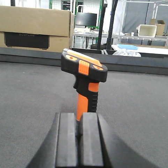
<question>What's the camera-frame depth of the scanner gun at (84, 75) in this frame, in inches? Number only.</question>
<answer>13.2</answer>
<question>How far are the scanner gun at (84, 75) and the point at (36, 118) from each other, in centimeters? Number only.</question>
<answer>18.8</answer>
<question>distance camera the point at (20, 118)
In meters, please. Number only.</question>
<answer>0.427</answer>
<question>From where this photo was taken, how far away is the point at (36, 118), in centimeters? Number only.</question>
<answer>43.5</answer>
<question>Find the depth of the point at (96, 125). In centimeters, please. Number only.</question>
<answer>10.3</answer>
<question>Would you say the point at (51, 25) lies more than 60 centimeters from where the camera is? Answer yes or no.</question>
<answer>Yes.</answer>
